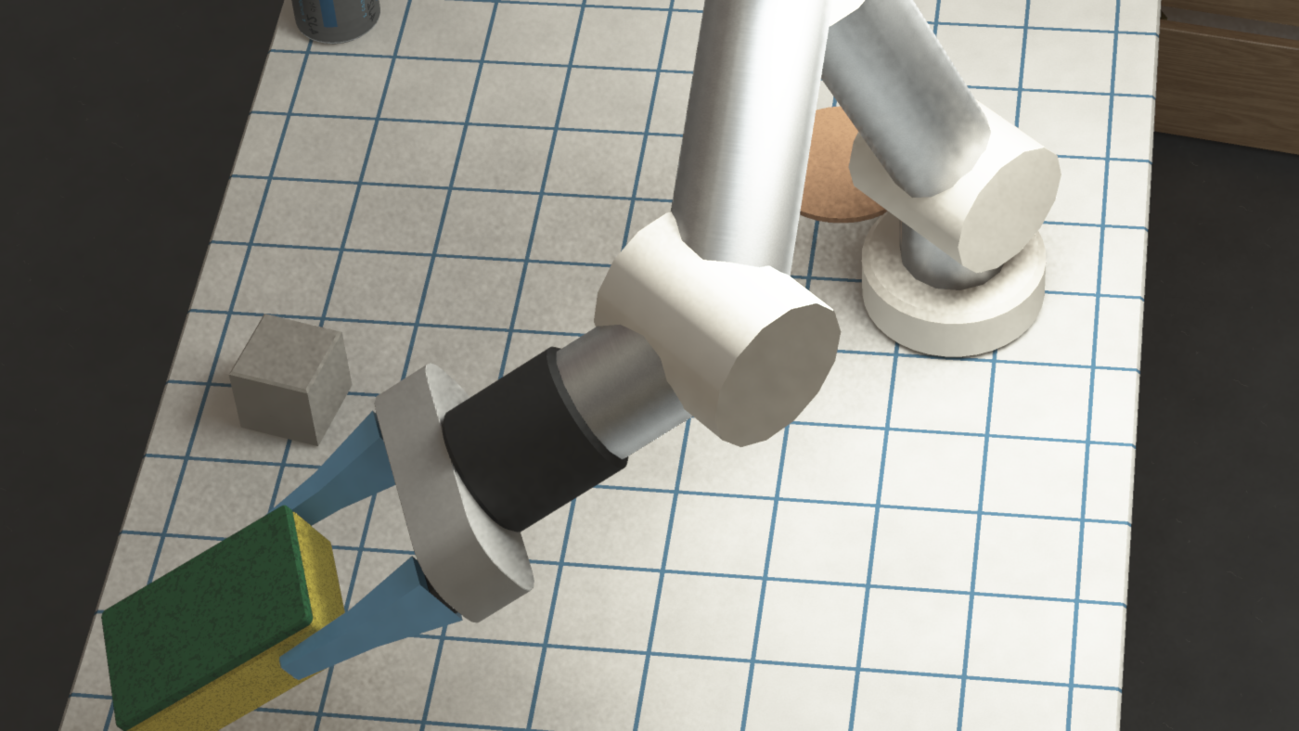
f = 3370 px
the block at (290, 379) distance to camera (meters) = 1.83
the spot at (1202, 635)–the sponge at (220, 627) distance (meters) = 1.22
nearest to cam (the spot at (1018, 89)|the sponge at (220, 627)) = sponge at (220, 627)
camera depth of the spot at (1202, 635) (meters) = 2.65
